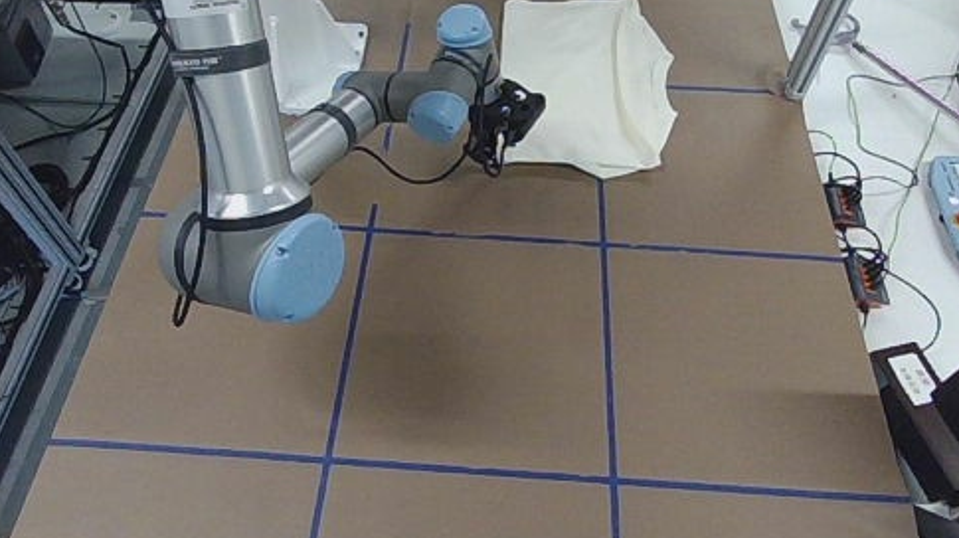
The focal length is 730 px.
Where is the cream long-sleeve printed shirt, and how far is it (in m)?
(602, 70), 1.474 m
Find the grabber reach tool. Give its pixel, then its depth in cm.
(851, 28), 172.9 cm
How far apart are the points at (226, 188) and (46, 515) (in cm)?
59.5
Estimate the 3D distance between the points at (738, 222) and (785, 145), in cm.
22.3
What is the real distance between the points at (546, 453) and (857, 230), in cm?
78.0
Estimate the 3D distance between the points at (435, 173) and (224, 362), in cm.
49.7
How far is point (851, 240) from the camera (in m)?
1.367
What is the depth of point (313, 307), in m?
0.761
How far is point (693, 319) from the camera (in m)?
1.158
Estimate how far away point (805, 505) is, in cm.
98.8
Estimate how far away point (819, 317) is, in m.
1.160
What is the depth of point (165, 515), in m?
0.980
